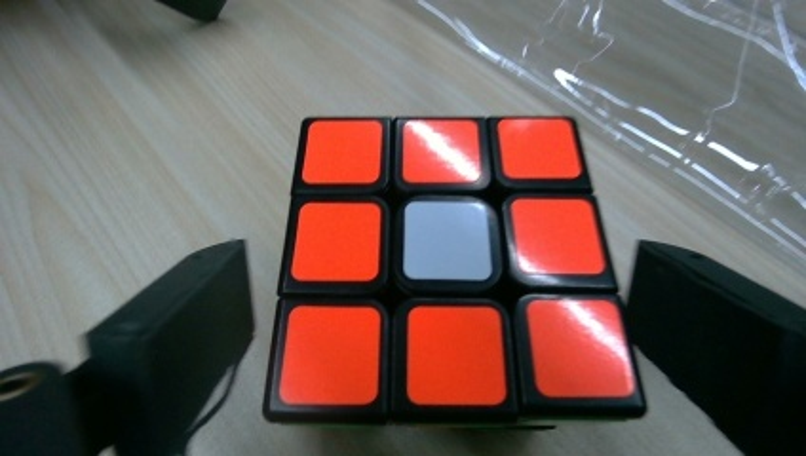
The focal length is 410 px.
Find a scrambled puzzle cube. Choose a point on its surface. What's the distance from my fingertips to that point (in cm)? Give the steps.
Where the fingertips would meet: at (435, 251), depth ≈ 11.2 cm
Scrambled puzzle cube: at (449, 323), depth ≈ 6.3 cm
Forward = object depth - fingertip depth = 6.3 - 11.2 = -4.9 cm
Right of the fingertips ≈ -0.2 cm
Down from the fingertips ≈ 0.8 cm
Distance = √(forward² + right² + down²) = √((-4.9)² + (-0.2)² + 0.8²) = 5.0 cm
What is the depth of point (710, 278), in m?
0.071
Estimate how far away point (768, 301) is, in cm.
6.4
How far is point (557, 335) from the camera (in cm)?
6.2
